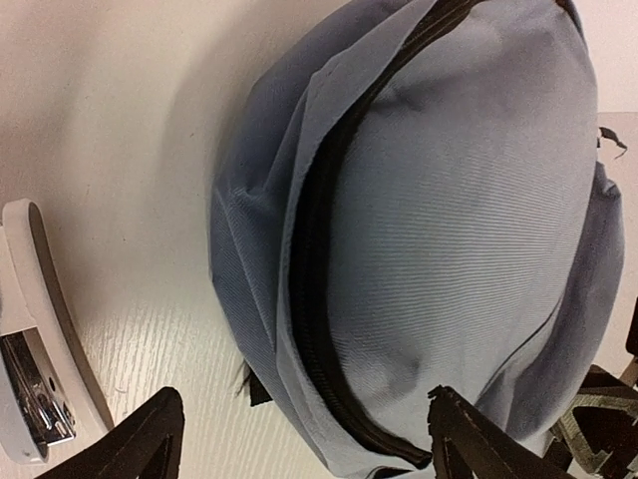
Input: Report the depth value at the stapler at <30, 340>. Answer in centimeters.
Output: Around 8.7 centimeters.
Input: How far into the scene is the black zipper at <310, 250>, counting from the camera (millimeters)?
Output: Around 111 millimeters.
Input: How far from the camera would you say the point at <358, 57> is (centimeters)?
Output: Around 9.8 centimeters.
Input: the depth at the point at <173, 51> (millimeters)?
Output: Around 132 millimeters.
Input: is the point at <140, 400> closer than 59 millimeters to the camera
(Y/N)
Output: N.
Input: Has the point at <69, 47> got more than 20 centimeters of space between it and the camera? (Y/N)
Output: N.
